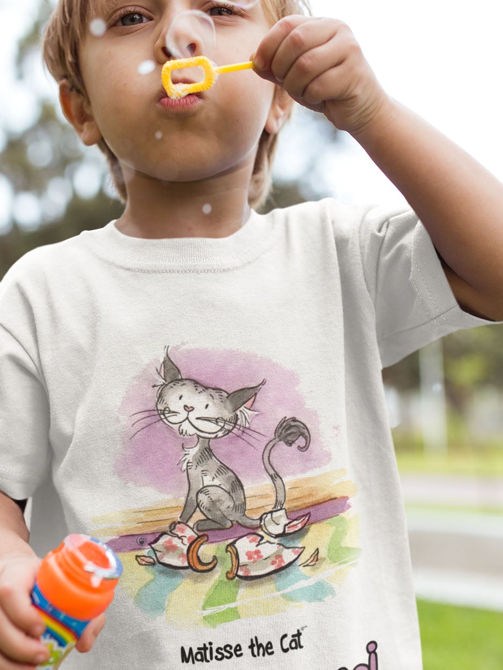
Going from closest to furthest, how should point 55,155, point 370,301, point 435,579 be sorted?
1. point 370,301
2. point 55,155
3. point 435,579

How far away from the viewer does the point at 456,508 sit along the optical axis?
25.0 ft

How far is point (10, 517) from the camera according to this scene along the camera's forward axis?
0.77 metres

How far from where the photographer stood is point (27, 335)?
795mm

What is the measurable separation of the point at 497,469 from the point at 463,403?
5.57 feet

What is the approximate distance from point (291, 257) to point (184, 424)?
19 centimetres

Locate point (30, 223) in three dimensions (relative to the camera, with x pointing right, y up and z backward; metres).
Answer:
(-0.52, 0.26, -2.13)

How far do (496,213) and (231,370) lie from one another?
0.25 meters

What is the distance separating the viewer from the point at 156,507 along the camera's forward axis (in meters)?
0.75

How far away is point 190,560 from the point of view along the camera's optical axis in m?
0.75

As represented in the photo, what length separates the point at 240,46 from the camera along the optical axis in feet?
2.56

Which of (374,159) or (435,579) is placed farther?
(435,579)

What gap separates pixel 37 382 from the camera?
0.80m

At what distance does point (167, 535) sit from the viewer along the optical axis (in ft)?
2.46

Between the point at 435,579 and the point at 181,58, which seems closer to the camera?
the point at 181,58

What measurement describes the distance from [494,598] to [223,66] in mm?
3265

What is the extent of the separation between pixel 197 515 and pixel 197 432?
7cm

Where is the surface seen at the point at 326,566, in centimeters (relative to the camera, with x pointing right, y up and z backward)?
(6, -20, -77)

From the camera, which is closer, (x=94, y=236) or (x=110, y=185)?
(x=94, y=236)

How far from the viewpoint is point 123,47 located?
764mm

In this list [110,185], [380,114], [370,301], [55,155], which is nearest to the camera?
[380,114]

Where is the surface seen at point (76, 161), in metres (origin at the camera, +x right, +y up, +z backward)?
(-0.42, 0.41, -2.18)

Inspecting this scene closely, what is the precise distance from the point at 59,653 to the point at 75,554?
69 millimetres
